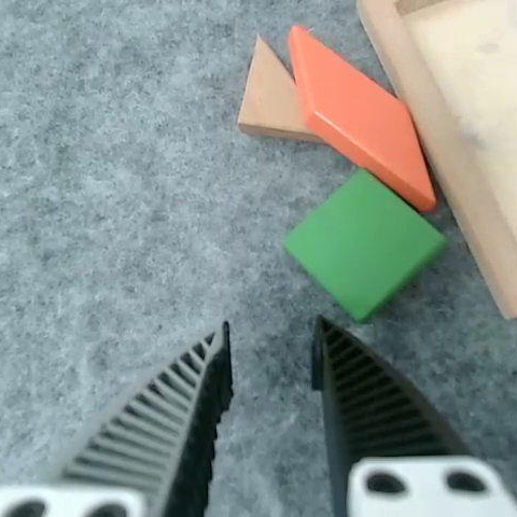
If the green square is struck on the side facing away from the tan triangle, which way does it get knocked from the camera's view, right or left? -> Left
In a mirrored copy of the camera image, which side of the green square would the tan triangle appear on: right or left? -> Right
